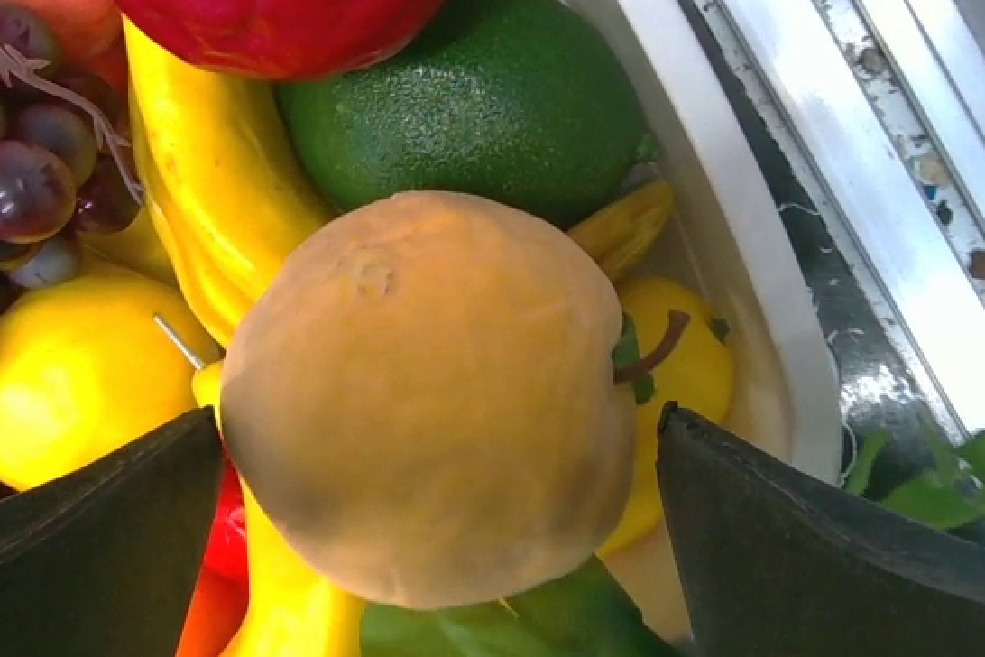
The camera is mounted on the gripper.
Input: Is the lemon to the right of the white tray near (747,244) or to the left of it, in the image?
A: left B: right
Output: A: left
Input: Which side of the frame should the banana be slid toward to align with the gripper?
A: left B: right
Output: B: right
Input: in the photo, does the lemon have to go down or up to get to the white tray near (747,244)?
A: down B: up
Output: B: up
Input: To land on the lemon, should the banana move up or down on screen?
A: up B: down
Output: B: down
